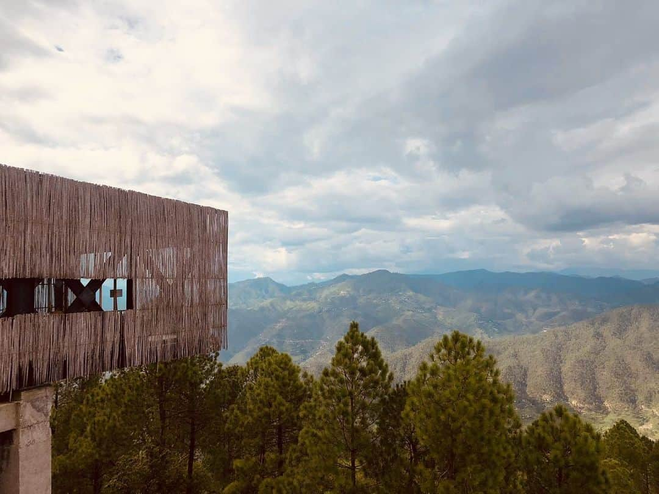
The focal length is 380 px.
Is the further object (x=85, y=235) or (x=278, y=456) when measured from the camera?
(x=278, y=456)

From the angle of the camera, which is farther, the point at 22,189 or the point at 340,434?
the point at 340,434

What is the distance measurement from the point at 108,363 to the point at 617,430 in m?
33.0

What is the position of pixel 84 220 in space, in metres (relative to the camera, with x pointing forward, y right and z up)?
(10.38, -6.76, 0.73)

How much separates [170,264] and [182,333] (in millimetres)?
2377

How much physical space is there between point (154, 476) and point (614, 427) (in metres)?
31.3

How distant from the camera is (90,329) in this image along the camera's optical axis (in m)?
10.6

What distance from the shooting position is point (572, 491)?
877cm

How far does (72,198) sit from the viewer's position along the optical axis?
1017cm

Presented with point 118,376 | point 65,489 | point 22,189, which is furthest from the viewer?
point 118,376

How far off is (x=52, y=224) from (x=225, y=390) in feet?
37.1

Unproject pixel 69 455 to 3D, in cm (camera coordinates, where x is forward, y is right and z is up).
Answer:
(1369, -947, -758)

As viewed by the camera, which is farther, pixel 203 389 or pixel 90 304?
pixel 203 389

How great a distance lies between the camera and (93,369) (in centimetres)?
1071

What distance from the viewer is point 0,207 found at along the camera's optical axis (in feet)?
29.1

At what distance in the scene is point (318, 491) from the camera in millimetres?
11602

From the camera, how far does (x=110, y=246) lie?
10.9m

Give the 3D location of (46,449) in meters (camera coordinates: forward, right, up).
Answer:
(9.86, -7.43, -5.32)

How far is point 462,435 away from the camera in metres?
9.18

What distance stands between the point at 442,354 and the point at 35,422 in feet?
36.4

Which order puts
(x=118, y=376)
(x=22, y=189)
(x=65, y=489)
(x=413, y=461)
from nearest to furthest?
(x=22, y=189) < (x=413, y=461) < (x=65, y=489) < (x=118, y=376)

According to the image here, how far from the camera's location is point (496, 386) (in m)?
9.80

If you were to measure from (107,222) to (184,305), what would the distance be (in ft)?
11.9
